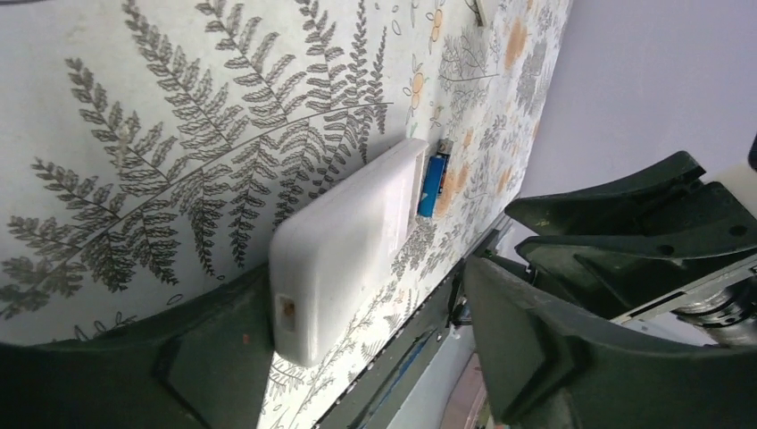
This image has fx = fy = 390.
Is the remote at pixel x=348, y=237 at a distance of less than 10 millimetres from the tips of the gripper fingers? No.
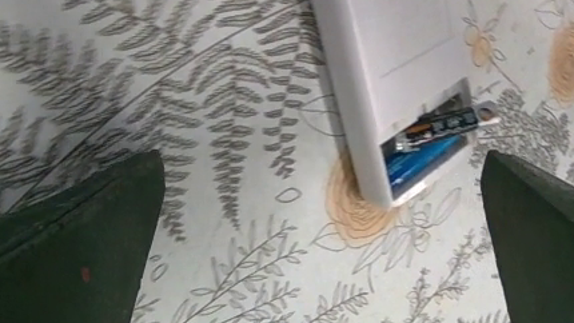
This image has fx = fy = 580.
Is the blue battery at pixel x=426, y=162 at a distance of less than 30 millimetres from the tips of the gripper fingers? No.
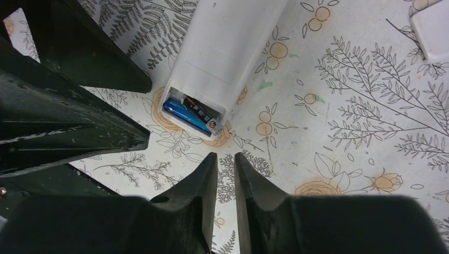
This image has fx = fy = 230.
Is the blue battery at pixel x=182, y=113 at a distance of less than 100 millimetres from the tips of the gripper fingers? Yes.
